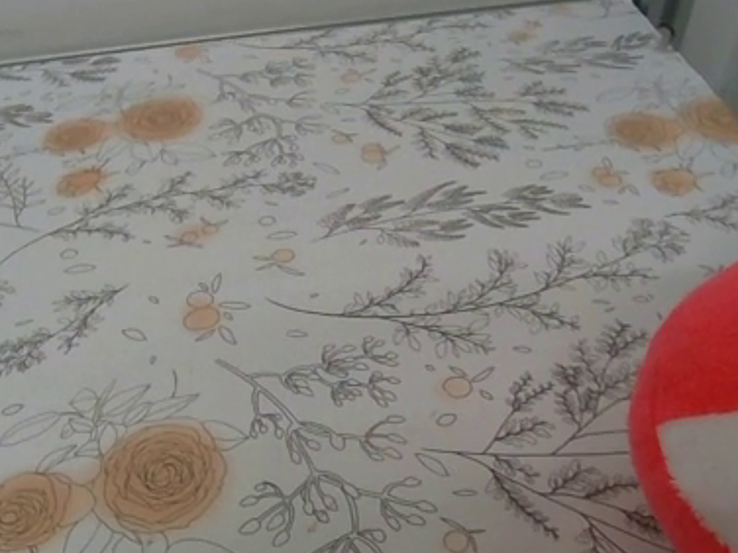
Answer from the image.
> Tell me which of the spot at pixel (x=79, y=485) and the spot at pixel (x=242, y=157) sits nearer to the lens.
the spot at pixel (x=79, y=485)
> Depth reading at the spot at pixel (x=513, y=495)? (in centimetres) A rough figure will do.
22 cm
> Which is more close to camera, the spot at pixel (x=26, y=399) or the spot at pixel (x=366, y=106)?
the spot at pixel (x=26, y=399)
> Is the spot at pixel (x=61, y=320) nearer the camera than the spot at pixel (x=652, y=463) is? Write 1 for yes and 0 for no.
0
> how far between the spot at pixel (x=652, y=463) and the spot at pixel (x=79, y=485)
(in centimetres) A rough figure will do.
16 cm
